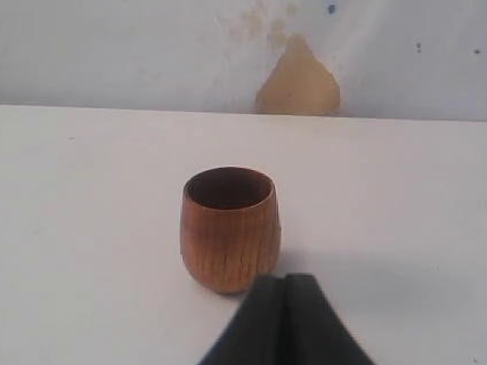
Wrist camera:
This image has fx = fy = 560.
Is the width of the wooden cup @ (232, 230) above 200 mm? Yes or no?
no

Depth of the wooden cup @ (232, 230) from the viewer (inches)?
The wooden cup @ (232, 230) is at a depth of 14.8 in.

